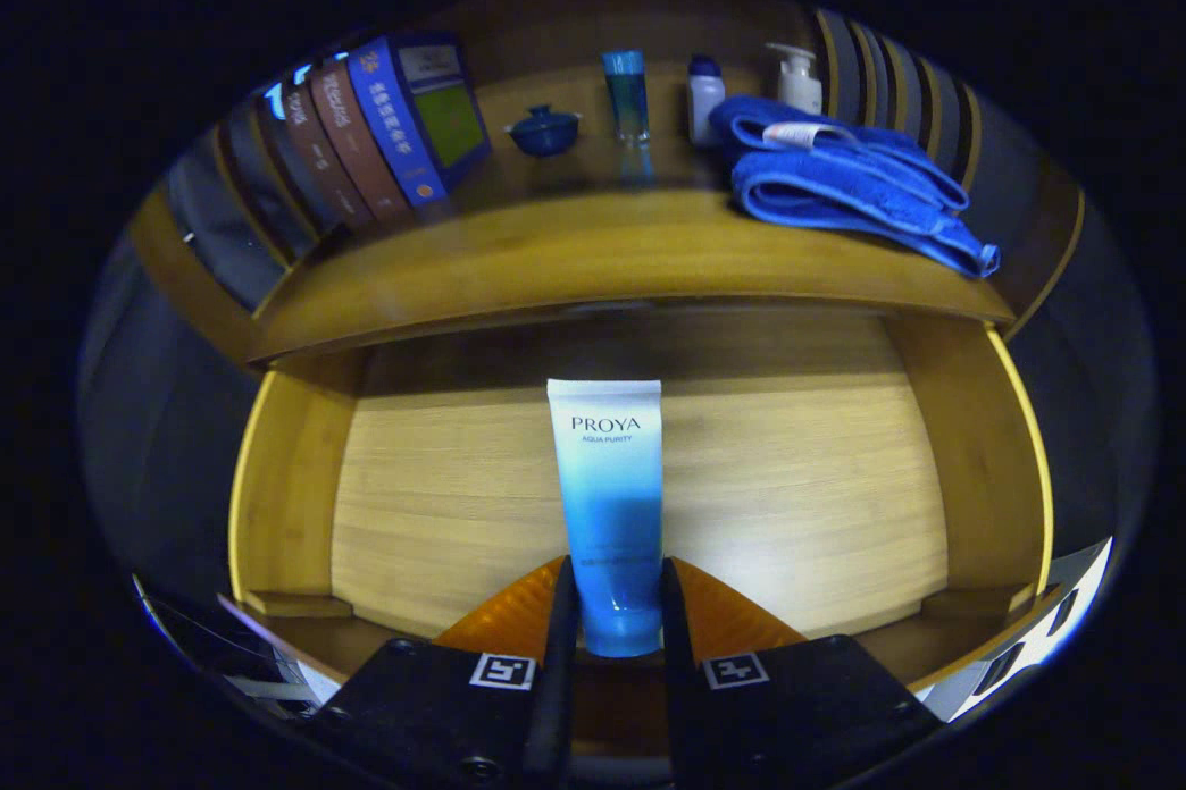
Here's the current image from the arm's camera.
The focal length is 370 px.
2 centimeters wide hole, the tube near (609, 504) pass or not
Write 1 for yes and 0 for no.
0
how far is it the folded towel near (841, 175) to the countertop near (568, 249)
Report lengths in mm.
They're about 156 millimeters apart.
